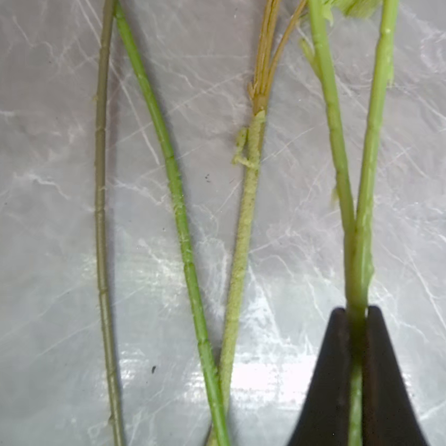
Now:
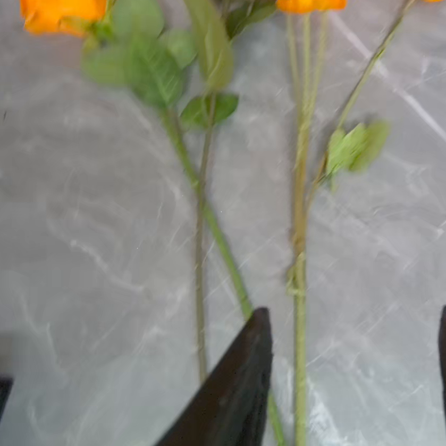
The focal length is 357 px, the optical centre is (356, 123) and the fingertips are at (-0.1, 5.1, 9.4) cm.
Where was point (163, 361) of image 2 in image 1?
[43, 217]
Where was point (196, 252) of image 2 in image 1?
[101, 78]
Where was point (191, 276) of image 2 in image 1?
[92, 111]
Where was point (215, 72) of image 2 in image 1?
out of view
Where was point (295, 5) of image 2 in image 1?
out of view
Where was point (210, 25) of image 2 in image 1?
out of view
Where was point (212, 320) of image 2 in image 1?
[121, 176]
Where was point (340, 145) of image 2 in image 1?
out of view
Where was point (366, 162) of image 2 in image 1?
[371, 8]
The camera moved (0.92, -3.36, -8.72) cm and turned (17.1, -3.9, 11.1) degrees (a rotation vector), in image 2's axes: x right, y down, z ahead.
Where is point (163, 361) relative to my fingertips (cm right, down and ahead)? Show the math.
In image 1: (43, 217)
Lens distortion: small
Corrected for the turn = (43, 217) rotated by (-17.1, 3.9, -11.1) degrees = (75, 401)
Disparity in x = 75 − 163 = -88 px
Pixels from centre = 75 − 356 = -281 px
Depth = (focal length × move right − pixels from centre × move ahead) / disparity = (357 × 0.92 − (-281) × (-8.72)) / (-88) = (328.44 − 2450.32) / (-88) = -2121.88 / (-88) = 24.1 cm
Right of the camera ≈ -13.0 cm
Down from the camera ≈ 15.0 cm
Offset = (right, down, depth) − fingertips = (-13.0, 15.0, 24.1) − (-0.1, 5.1, 9.4) = (-12.9, 9.9, 14.7) cm
Between the fingers? no
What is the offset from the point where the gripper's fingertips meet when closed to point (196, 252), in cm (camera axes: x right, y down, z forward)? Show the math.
In image 1: (101, 78)
Lens distortion: small
Corrected for the turn = (101, 78) rotated by (-17.1, 3.9, -11.1) degrees = (136, 232)
Disparity in x = 136 − 196 = -60 px
Pixels from centre = 136 − 356 = -220 px
Depth = (focal length × move right − pixels from centre × move ahead) / disparity = (357 × 0.92 − (-220) × (-8.72)) / (-60) = (328.44 − 1918.4) / (-60) = -1589.96 / (-60) = 26.5 cm
Right of the camera ≈ -11.8 cm
Down from the camera ≈ 8.9 cm
Offset = (right, down, depth) − fingertips = (-11.8, 8.9, 26.5) − (-0.1, 5.1, 9.4) = (-11.7, 3.8, 17.1) cm
Between the fingers? no
